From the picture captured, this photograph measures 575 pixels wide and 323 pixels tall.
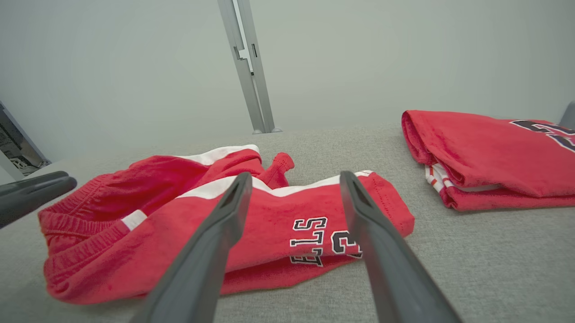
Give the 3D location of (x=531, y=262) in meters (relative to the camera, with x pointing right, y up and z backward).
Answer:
(0.189, -0.078, -0.159)

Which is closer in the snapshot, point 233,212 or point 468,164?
point 233,212

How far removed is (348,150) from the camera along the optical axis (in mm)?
324

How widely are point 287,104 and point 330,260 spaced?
23.52 inches

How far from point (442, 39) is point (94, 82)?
109.1 cm

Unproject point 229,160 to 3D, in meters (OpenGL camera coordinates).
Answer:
(-0.069, 0.001, -0.267)

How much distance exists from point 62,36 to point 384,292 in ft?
3.441

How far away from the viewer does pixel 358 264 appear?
7.08 inches

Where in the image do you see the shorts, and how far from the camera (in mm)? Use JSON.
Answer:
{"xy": [269, 224], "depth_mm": 169}

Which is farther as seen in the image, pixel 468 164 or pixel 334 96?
pixel 334 96

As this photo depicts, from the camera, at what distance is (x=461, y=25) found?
1.787ft

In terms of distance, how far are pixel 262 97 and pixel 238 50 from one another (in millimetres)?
150

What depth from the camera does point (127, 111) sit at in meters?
0.790

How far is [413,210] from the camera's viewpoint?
215mm

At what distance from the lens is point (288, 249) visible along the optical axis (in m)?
0.160

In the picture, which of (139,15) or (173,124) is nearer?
(139,15)

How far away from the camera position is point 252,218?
0.558 feet

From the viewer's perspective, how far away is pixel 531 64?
569 mm
